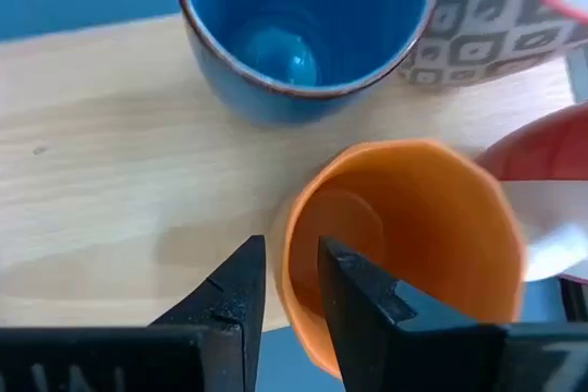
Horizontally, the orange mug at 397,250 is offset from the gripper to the right.
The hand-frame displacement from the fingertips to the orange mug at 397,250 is 6.2 cm to the right, 4.0 cm down and 7.6 cm forward.
